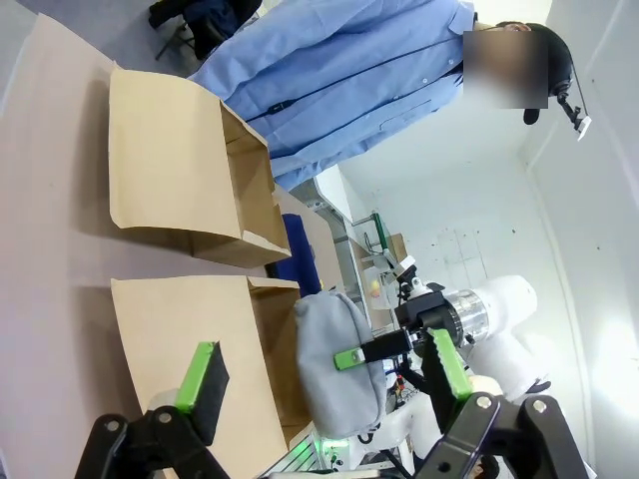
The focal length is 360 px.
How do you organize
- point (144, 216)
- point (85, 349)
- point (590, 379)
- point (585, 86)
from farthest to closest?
point (590, 379)
point (585, 86)
point (144, 216)
point (85, 349)

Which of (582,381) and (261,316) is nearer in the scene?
(261,316)

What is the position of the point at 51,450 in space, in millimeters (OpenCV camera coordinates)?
(-221, 170, 203)

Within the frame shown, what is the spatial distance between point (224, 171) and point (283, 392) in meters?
0.374

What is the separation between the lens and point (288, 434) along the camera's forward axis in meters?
0.460

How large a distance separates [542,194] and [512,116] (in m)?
0.917

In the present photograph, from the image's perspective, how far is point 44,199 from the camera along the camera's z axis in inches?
10.79

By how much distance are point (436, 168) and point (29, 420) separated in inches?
151.49

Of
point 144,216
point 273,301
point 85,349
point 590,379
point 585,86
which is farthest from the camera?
point 590,379

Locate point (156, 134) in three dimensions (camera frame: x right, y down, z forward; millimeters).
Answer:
(-193, -131, 387)

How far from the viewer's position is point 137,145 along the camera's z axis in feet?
1.192

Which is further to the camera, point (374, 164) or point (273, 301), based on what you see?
point (374, 164)

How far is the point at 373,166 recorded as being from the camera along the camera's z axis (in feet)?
11.341

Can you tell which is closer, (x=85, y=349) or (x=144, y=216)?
(x=85, y=349)

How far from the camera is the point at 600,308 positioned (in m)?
2.573

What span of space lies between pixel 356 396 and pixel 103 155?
45.3 cm

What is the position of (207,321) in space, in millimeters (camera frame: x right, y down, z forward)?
(-120, 82, 370)

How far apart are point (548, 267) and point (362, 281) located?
2.342 meters

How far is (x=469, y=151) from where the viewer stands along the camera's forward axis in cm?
343.2

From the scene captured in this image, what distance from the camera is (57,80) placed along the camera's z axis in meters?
0.305

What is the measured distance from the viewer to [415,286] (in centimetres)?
53.6

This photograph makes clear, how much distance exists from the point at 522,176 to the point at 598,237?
3.909 feet

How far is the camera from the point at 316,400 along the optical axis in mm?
468
